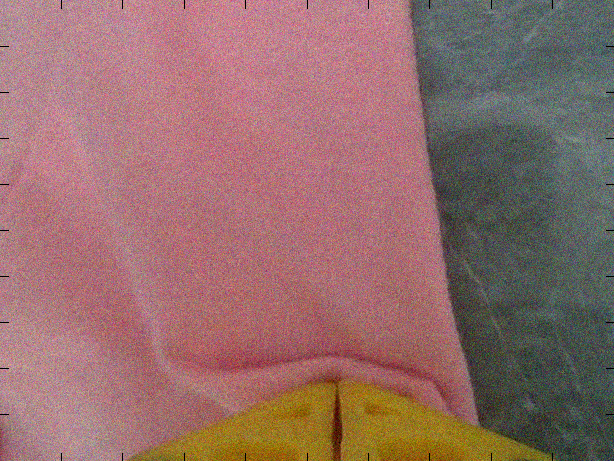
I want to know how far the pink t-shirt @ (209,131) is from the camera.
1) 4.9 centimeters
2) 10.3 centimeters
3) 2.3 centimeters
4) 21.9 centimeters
2) 10.3 centimeters
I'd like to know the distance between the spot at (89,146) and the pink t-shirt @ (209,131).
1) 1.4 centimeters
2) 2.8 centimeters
2) 2.8 centimeters
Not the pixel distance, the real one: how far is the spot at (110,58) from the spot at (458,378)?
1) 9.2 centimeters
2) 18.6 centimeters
1) 9.2 centimeters
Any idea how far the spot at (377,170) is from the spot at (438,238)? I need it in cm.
1.6 centimeters.
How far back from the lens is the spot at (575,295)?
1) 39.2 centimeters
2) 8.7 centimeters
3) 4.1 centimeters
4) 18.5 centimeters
2) 8.7 centimeters
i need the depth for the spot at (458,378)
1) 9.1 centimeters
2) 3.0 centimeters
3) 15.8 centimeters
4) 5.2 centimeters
1) 9.1 centimeters
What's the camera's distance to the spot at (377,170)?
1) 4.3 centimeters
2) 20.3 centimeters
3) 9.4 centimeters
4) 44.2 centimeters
3) 9.4 centimeters
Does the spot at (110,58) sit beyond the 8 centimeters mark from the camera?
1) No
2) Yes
2) Yes
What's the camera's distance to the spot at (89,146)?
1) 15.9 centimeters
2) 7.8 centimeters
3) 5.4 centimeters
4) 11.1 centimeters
4) 11.1 centimeters
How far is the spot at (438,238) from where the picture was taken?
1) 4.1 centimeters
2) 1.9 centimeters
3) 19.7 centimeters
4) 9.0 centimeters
4) 9.0 centimeters
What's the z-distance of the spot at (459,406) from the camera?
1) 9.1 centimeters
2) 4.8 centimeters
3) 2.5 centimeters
1) 9.1 centimeters
